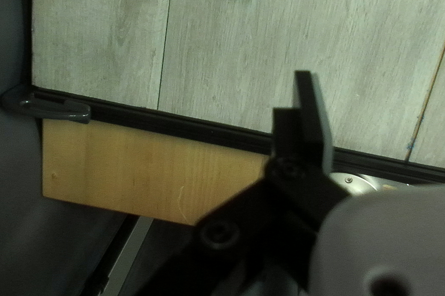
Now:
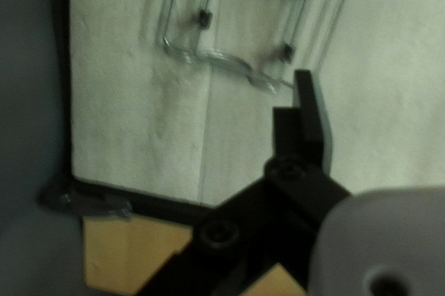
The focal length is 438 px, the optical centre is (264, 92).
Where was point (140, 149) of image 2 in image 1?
[102, 56]
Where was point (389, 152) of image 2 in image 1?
[337, 57]
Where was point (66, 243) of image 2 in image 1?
[29, 152]
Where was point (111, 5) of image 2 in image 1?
out of view
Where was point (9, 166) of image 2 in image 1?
out of view
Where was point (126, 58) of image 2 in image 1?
out of view
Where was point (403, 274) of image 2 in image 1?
on the gripper
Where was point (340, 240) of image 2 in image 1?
on the gripper
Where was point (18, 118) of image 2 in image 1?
out of view
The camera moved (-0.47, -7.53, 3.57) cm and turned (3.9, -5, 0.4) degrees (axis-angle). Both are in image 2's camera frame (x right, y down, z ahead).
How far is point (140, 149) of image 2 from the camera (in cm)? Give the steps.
Match in image 1: (102, 56)
Lens distortion: small
Corrected for the turn = (102, 56) rotated by (-3.9, 5, -0.4) degrees = (145, 87)
Shift in y = 87 - 149 = -62 px
Pixels from centre = 87 - 92 = -5 px
Depth = (focal length * move down - pixels from centre * move ahead) / shift = (438 * (-7.53) - (-5) * 3.57) / (-62) = (-3298.14 - (-17.85)) / (-62) = -3280.29 / (-62) = 52.9 cm
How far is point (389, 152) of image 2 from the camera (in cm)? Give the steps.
Match in image 1: (337, 57)
Lens distortion: small
Corrected for the turn = (337, 57) rotated by (-3.9, 5, -0.4) degrees = (377, 86)
Shift in y = 86 - 152 = -66 px
Pixels from centre = 86 - 92 = -6 px
Depth = (focal length * move down - pixels from centre * move ahead) / shift = (438 * (-7.53) - (-6) * 3.57) / (-66) = (-3298.14 - (-21.42)) / (-66) = -3276.72 / (-66) = 49.6 cm
